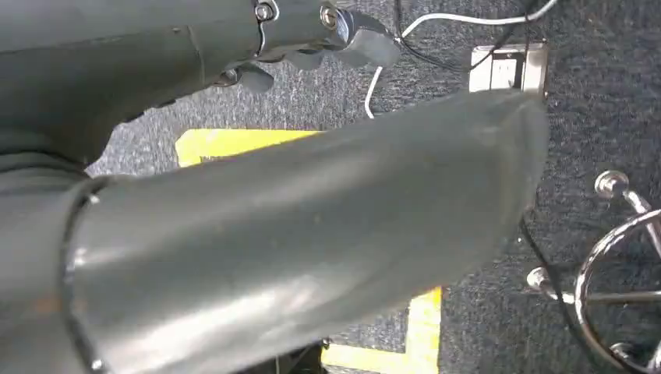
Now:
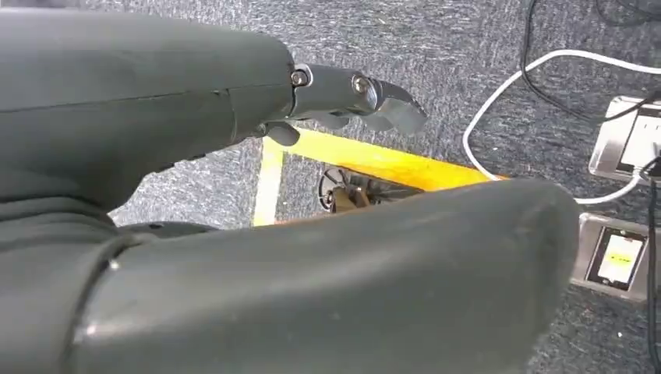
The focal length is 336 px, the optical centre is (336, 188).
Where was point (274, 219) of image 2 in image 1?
hidden
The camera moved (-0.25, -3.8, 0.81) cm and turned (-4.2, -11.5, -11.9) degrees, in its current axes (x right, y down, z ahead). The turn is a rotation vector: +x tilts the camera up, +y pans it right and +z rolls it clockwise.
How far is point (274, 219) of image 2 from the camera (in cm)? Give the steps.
Match in image 1: hidden, so can't triangulate
Estimated depth ~ 33.0 cm
